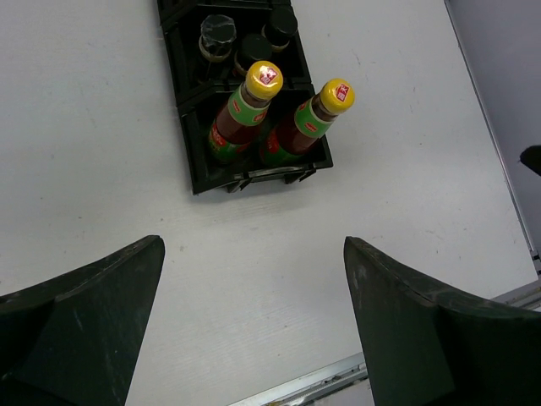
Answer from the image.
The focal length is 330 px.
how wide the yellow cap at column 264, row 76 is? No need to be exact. Edge to edge, the yellow cap at column 264, row 76 spans 33 millimeters.
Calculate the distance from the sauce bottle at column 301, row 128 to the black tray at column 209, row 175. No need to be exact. The 3D distance between the sauce bottle at column 301, row 128 and the black tray at column 209, row 175 comes to 128 millimeters.
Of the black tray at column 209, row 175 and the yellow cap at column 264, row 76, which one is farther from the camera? When the yellow cap at column 264, row 76 and the black tray at column 209, row 175 are compared by camera distance, the farther is the black tray.
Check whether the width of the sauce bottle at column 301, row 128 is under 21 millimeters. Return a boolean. false
